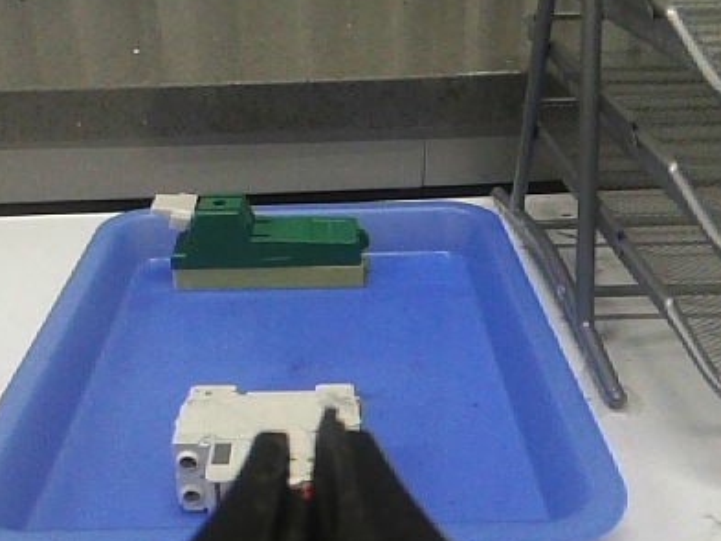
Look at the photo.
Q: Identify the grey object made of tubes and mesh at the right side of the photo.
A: It is a metal wire rack.
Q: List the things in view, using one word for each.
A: Tray, rack, gripper, module, block, table, wall
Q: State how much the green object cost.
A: Can't tell from the photo.
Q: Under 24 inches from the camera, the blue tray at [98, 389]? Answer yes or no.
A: yes
